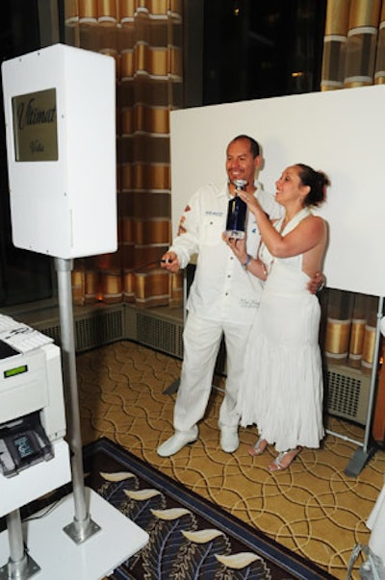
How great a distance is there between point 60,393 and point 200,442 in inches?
46.1

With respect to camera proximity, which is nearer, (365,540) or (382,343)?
(365,540)

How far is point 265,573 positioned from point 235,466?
58 centimetres

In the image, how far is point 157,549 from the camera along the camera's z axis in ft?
5.44

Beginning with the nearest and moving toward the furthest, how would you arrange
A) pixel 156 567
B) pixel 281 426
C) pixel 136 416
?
1. pixel 156 567
2. pixel 281 426
3. pixel 136 416

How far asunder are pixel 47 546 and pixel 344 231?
162cm

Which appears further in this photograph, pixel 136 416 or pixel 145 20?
pixel 145 20

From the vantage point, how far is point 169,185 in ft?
10.7

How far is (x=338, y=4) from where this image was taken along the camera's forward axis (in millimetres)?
2170

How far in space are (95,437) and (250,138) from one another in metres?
1.56

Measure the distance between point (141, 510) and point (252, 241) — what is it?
1175 mm

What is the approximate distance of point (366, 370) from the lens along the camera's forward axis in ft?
7.90

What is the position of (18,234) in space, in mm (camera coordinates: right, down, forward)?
(-537, -173, 1473)

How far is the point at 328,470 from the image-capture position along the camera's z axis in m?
2.11

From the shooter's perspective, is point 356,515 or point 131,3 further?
point 131,3

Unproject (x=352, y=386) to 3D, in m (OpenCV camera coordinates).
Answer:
(0.82, 0.49, 2.42)

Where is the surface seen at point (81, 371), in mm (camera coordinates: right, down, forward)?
(-699, 515, 2996)

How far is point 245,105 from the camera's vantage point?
7.17ft

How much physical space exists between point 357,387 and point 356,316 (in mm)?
355

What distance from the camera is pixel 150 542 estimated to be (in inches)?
66.6

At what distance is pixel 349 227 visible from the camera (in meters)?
1.95

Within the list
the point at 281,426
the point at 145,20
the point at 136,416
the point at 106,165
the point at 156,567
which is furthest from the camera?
the point at 145,20

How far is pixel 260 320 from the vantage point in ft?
6.54
